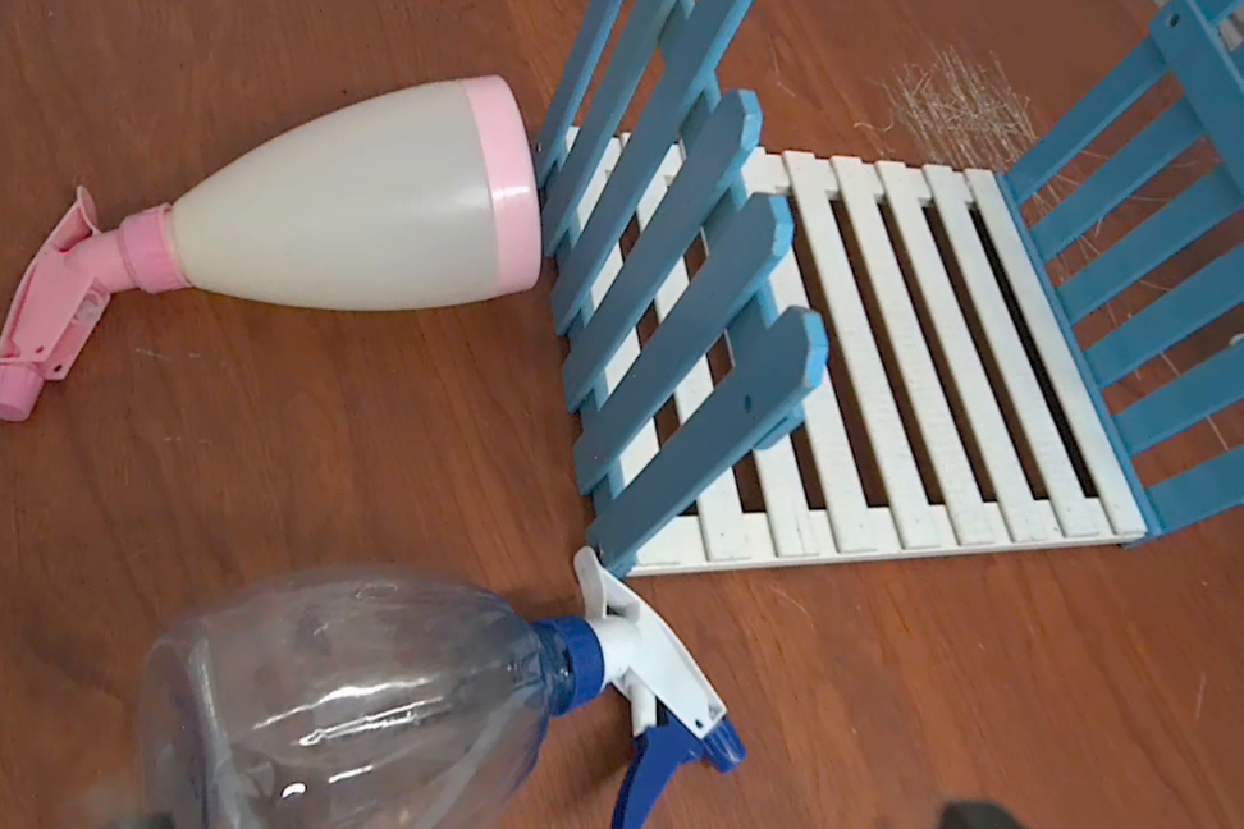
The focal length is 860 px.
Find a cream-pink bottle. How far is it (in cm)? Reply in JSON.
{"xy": [383, 211], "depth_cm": 31.8}
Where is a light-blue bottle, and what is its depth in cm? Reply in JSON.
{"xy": [348, 701], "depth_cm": 23.2}
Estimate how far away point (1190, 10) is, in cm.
40.3
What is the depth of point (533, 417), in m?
0.37
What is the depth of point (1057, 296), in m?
0.47
